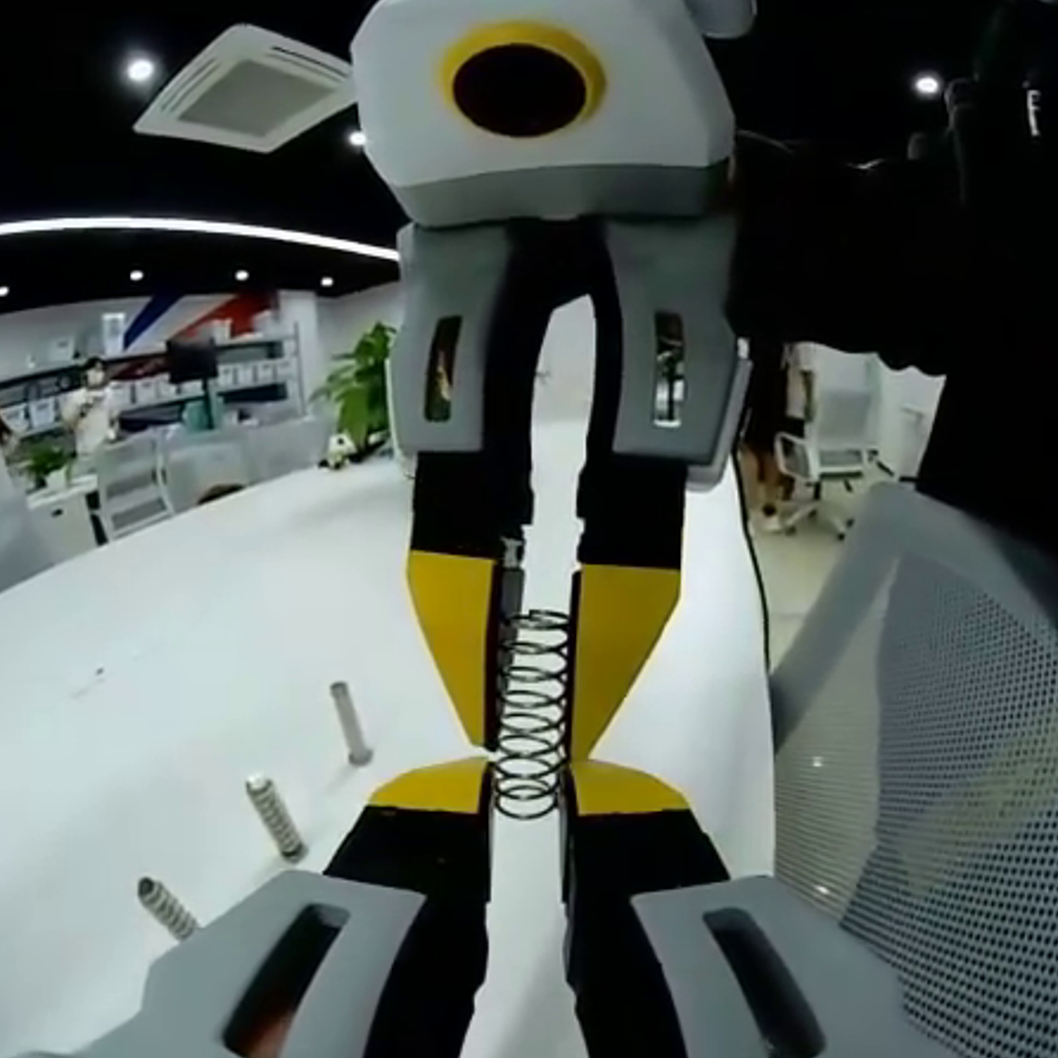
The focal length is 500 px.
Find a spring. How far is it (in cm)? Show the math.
Position in the image: (534, 644)
Opposite edges: (502, 713), (566, 717)
Size in pixels = sqrt((566 - 502)^2 + (717 - 713)^2) = 64 px
True size: about 1.5 cm
Depth = focal length * true size / size in pixels = 500 * 1.5 / 64 = 11.7 cm
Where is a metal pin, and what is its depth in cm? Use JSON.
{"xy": [266, 798], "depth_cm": 19.1}
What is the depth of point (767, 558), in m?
2.532
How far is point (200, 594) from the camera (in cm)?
54.6
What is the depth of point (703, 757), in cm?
27.3
